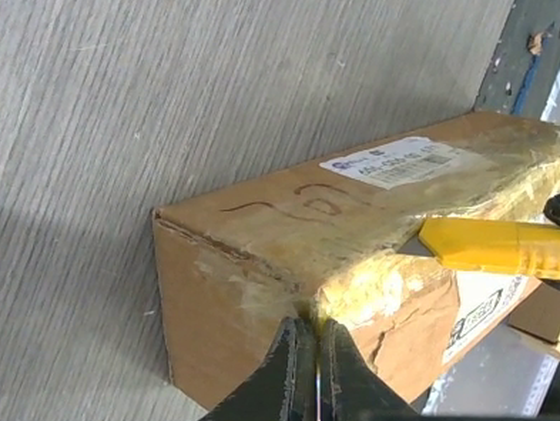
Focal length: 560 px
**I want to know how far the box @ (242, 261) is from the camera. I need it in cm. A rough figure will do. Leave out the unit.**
15

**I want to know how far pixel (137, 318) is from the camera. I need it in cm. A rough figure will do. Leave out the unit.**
19

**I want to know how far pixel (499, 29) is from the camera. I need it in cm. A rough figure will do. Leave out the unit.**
33

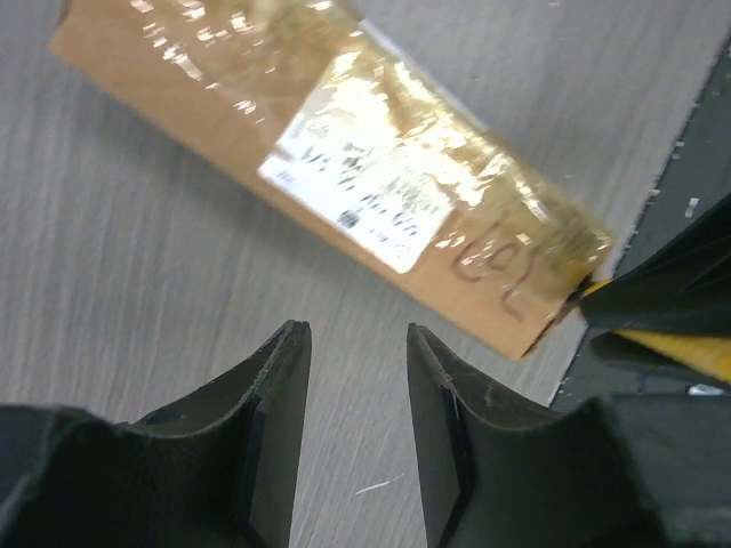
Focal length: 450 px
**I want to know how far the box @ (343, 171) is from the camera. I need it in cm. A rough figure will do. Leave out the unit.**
18

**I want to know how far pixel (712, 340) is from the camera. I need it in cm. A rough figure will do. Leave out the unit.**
14

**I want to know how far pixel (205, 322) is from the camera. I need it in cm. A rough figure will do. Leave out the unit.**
26

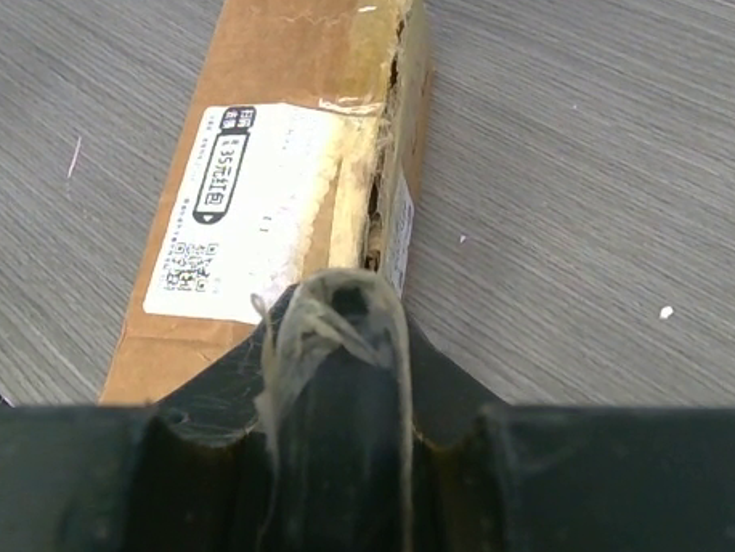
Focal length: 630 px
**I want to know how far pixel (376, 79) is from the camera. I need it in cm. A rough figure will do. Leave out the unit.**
21

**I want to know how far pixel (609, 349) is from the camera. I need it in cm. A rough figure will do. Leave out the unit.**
23

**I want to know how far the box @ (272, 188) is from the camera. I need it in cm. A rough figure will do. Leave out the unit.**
20

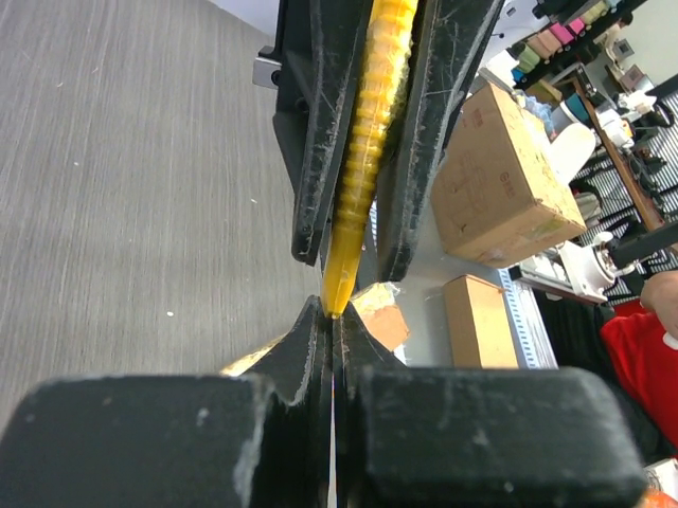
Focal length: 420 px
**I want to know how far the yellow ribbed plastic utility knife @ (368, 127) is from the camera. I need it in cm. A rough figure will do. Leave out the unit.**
10

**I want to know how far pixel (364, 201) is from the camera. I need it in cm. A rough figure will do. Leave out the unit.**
10

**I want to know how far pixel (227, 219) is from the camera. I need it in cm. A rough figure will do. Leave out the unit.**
49

